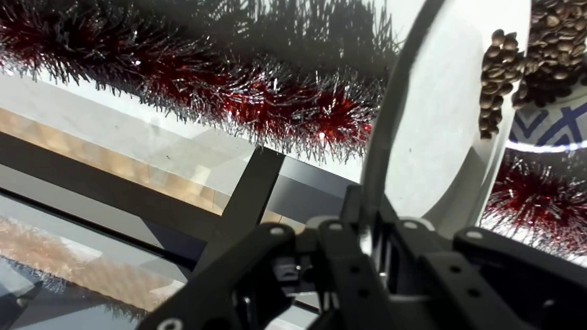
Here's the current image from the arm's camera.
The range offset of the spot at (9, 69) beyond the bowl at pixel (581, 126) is 8.3 centimetres.
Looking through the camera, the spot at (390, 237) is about 13.1 centimetres away.
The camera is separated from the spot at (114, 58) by 36.9 centimetres.
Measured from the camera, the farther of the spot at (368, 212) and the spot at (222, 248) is the spot at (222, 248).
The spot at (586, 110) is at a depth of 31.9 centimetres.
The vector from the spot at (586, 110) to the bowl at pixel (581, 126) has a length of 1.5 centimetres.
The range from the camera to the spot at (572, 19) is 29.1 centimetres.
